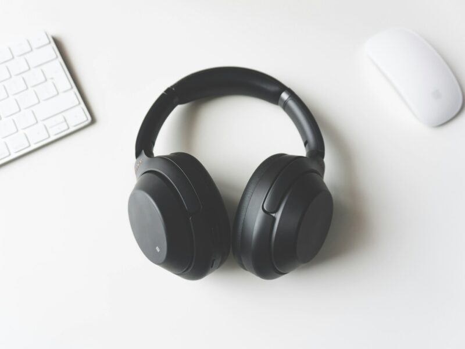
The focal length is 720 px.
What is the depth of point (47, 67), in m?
0.719
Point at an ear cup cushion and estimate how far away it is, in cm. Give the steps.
Position in the image: (206, 199)
Edge pixels: (185, 153), (228, 253)
Apparent size = √((228 - 185)² + (253 - 153)²) = 109 px
Actual size ≈ 9.3 cm
Distance = focal length · actual size / apparent size = 720 · 9.3 / 109 = 61.4 cm
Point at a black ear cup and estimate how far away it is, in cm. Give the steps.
Position in the image: (179, 217)
Edge pixels: (157, 156), (201, 276)
Apparent size = √((201 - 157)² + (276 - 156)²) = 128 px
Actual size ≈ 10.8 cm
Distance = focal length · actual size / apparent size = 720 · 10.8 / 128 = 60.8 cm
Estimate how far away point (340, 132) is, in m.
0.689
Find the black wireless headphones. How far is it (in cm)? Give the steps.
Position in the image: (198, 203)
Edge pixels: (137, 182), (331, 199)
Apparent size = √((331 - 137)² + (199 - 182)²) = 195 px
Actual size ≈ 16.5 cm
Distance = focal length · actual size / apparent size = 720 · 16.5 / 195 = 60.9 cm
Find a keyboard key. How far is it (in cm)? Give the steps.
Position in the image: (56, 105)
Edge pixels: (35, 114), (77, 97)
Apparent size = √((77 - 35)² + (114 - 97)²) = 45 px
Actual size ≈ 4.5 cm
Distance = focal length · actual size / apparent size = 720 · 4.5 / 45 = 72.0 cm
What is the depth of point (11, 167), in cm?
71.1
